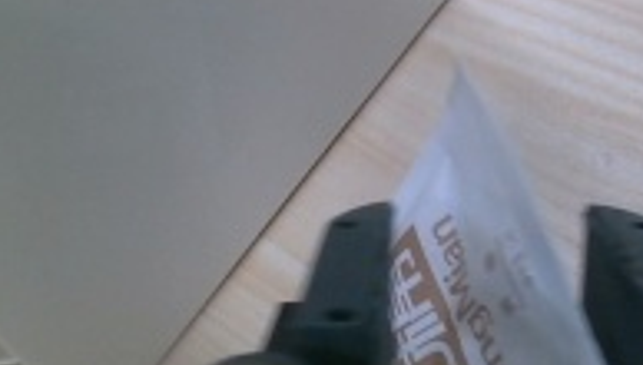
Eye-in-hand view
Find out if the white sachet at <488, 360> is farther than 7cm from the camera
Yes.
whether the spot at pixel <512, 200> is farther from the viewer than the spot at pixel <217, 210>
No.
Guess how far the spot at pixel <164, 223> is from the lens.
13.4cm.
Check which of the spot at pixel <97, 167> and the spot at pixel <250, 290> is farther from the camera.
The spot at pixel <250, 290>.
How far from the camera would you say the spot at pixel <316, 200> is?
15.8cm.
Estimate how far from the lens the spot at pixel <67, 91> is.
11.1cm.
